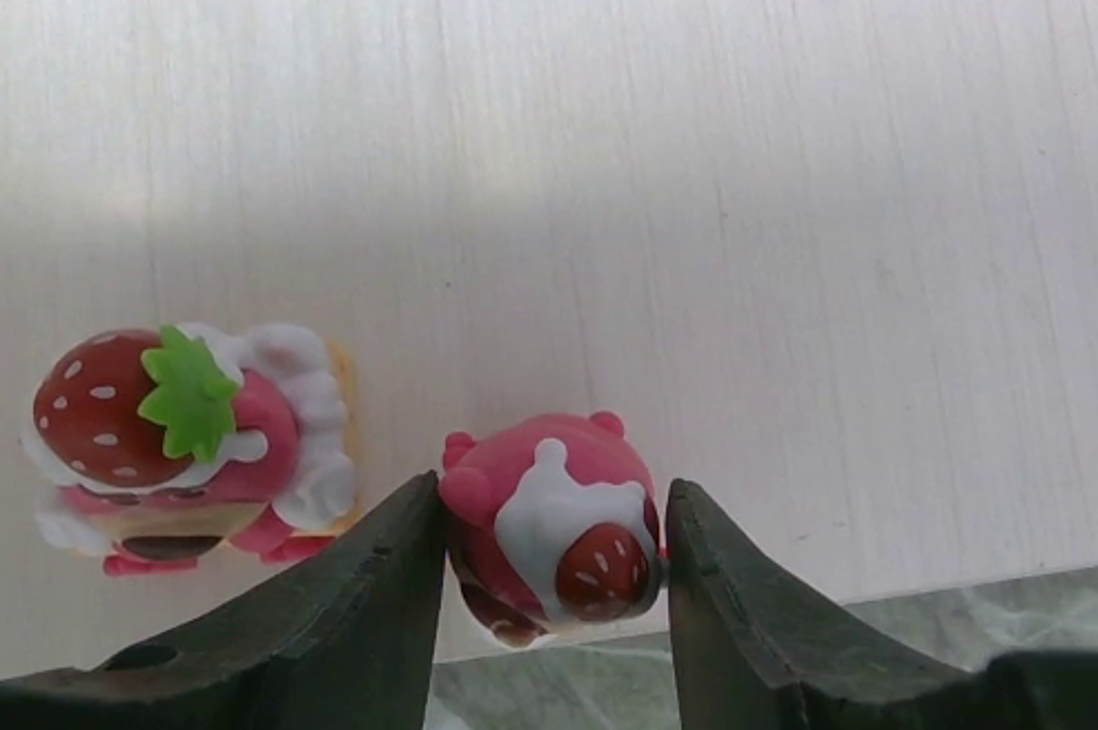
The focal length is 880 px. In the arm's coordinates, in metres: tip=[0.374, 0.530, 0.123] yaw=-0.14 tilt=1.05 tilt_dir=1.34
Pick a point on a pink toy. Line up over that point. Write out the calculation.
Pink toy: pixel (551, 495)
Where the gripper would land: (553, 499)
Error right in the image ≈ -0.003 m
Error up in the image ≈ 0.000 m
Image right, in the arm's axes = (cos(yaw), sin(yaw)) = (cos(-0.14), sin(-0.14)) = (0.990, -0.140)
Image up, in the arm's axes = (-sin(yaw), cos(yaw)) = (0.140, 0.990)
Move = error right · image right + error up · image up = -0.003 · (0.990, -0.140) + 0.000 · (0.140, 0.990) = (-0.003, 0.000) m
New position = tip + move = (0.374, 0.530) + (-0.003, 0.000) = (0.371, 0.530) m
Distance to move = √((-0.003)² + 0.000²) = 0.003 m
Lined up before moving (within 0.02 m)? 0.003 < 0.02, so yes
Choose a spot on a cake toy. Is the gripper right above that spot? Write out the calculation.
Cake toy: pixel (179, 441)
Where the gripper would land: (553, 499)
Error right in the image ≈ -0.052 m
Error up in the image ≈ 0.006 m
Image right, in the arm's axes = (cos(yaw), sin(yaw)) = (cos(-0.14), sin(-0.14)) = (0.990, -0.140)
Image up, in the arm's axes = (-sin(yaw), cos(yaw)) = (0.140, 0.990)
Move = error right · image right + error up · image up = -0.052 · (0.990, -0.140) + 0.006 · (0.140, 0.990) = (-0.051, 0.013) m
New position = tip + move = (0.374, 0.530) + (-0.051, 0.013) = (0.323, 0.543) m
Distance to move = √((-0.051)² + 0.013²) = 0.053 m
Lined up (within 0.02 m)? 0.053 ≥ 0.02, so no
